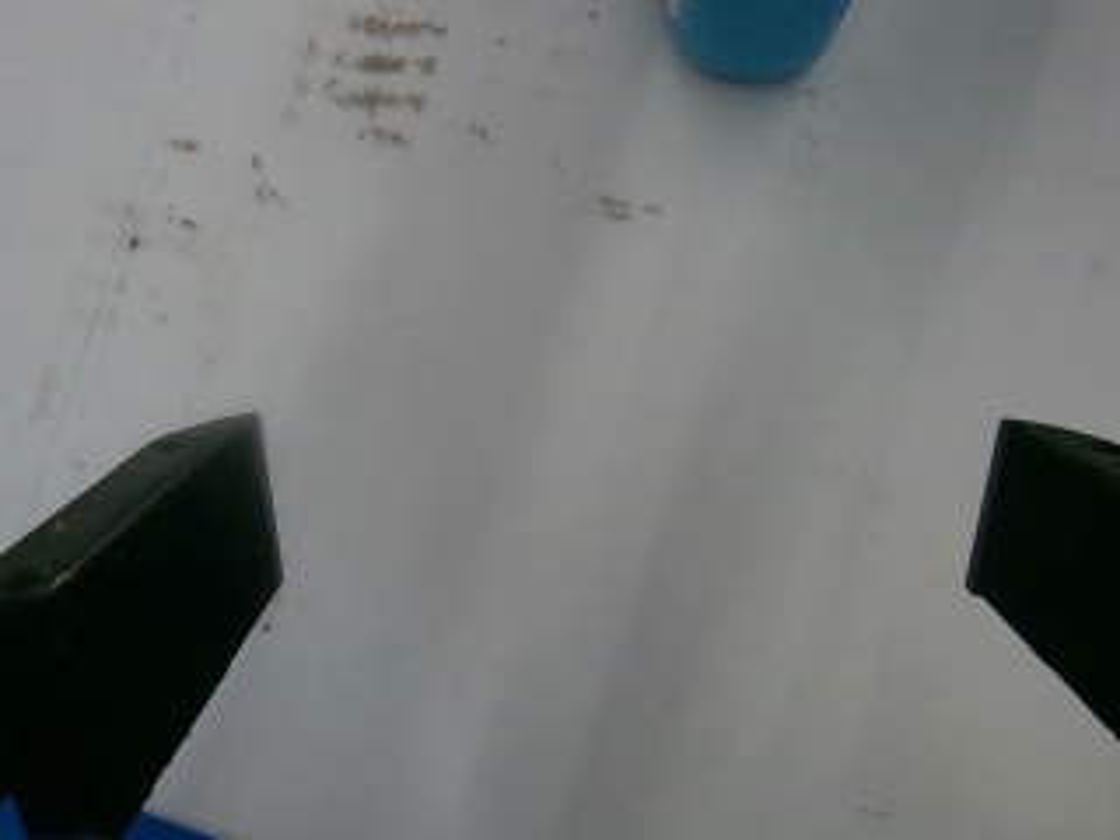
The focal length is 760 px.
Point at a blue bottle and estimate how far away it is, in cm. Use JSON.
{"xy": [750, 40], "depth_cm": 18.7}
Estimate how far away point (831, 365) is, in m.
0.196
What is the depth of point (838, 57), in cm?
20.4
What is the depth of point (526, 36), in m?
0.212
